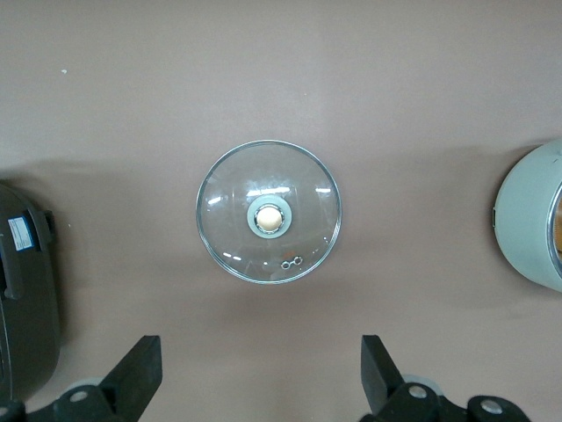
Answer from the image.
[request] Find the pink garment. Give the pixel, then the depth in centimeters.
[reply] I'd need a view that shows the pink garment, and this one doesn't.
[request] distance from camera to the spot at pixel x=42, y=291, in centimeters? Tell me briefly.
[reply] Roughly 49.9 cm.
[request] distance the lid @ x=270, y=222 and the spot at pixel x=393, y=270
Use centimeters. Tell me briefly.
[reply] 23.9 cm or so.
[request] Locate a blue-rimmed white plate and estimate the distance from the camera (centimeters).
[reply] I can't see the blue-rimmed white plate here.
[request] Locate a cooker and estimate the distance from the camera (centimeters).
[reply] x=21, y=291, 44.1 cm
